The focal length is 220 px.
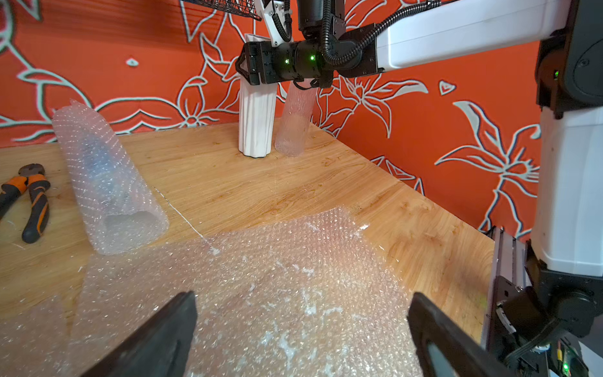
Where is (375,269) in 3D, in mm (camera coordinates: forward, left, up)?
(376, -127, -129)

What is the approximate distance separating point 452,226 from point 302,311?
1.463 feet

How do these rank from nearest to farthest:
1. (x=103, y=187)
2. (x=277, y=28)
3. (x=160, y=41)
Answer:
(x=103, y=187)
(x=277, y=28)
(x=160, y=41)

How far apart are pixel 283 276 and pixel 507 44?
38.3 centimetres

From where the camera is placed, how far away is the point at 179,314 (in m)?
0.09

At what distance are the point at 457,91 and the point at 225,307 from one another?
2.290ft

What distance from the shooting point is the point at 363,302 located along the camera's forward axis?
0.33 metres

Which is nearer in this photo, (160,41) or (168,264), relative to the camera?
(168,264)

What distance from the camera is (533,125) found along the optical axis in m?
0.49

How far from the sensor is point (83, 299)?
245 millimetres

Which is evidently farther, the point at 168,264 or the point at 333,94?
the point at 333,94

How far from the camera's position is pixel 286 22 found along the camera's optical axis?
14.59 inches

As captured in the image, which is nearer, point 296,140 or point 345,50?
point 345,50

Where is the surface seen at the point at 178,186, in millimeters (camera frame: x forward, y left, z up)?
(407, 228, 4)

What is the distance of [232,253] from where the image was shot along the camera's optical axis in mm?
331

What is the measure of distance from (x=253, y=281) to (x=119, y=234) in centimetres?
18.0

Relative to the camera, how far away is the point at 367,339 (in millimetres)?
288

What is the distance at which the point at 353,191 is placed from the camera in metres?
0.54

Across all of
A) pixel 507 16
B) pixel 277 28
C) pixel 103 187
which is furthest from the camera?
pixel 277 28

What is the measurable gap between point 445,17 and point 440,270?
1.261 feet

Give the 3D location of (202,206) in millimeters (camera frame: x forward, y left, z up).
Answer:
(385, 174, -29)

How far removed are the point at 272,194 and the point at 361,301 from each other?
248 mm

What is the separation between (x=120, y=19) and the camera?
0.39 m
